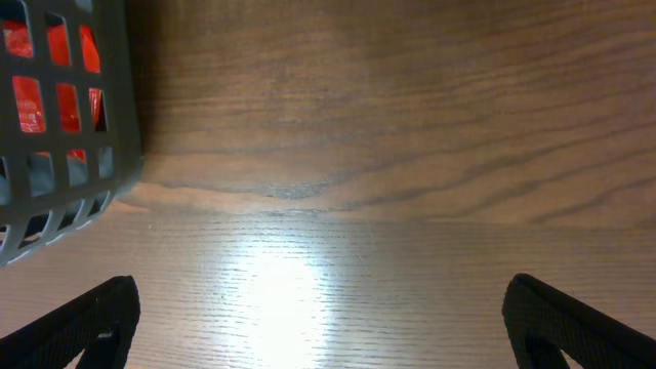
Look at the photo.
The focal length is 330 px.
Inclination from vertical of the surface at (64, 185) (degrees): 11
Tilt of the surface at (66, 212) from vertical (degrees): 13
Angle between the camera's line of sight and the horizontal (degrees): 77
